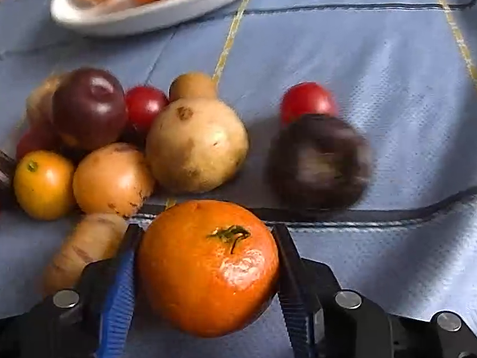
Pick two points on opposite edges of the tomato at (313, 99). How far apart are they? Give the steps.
Physical span ≈ 2.5 cm
Opposite edges: (280, 106), (332, 96)
Span in pixels = √((332 - 280)² + (106 - 96)²) = 53 px
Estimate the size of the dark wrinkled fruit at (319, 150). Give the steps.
Physical span ≈ 3.8 cm
Opposite edges: (319, 114), (319, 212)
Span in pixels = 212 - 114 = 98 px
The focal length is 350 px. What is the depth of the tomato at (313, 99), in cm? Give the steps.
Depth = focal length · physical span / span in pixels = 350 · 2.5 / 53 = 16.5 cm
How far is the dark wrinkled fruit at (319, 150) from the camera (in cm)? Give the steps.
Depth = focal length · physical span / span in pixels = 350 · 3.8 / 98 = 13.6 cm
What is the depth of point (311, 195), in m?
0.126
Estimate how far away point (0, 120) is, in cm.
26.7
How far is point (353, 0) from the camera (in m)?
0.228
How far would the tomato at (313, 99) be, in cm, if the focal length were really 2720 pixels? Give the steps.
Depth = focal length · physical span / span in pixels = 2720 · 2.5 / 53 = 128.3 cm
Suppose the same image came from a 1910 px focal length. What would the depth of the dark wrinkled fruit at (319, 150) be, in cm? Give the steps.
Depth = focal length · physical span / span in pixels = 1910 · 3.8 / 98 = 74.1 cm
